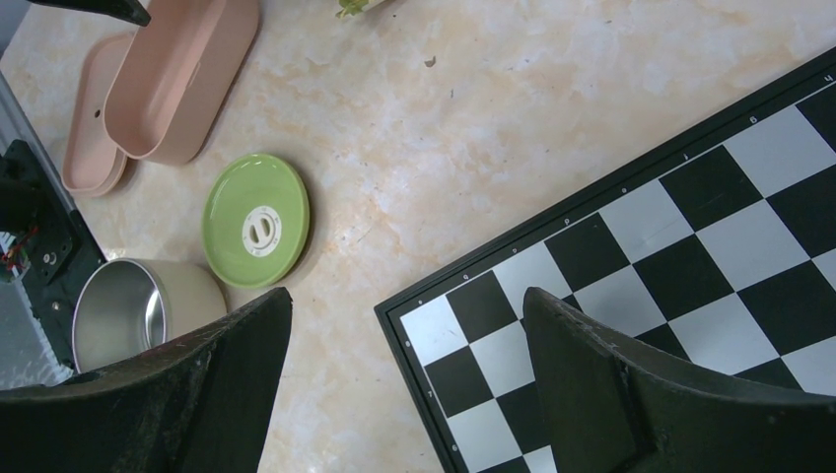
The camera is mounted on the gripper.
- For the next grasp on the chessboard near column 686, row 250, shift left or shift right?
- Right.
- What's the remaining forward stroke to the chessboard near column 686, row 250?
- 2.4 inches.
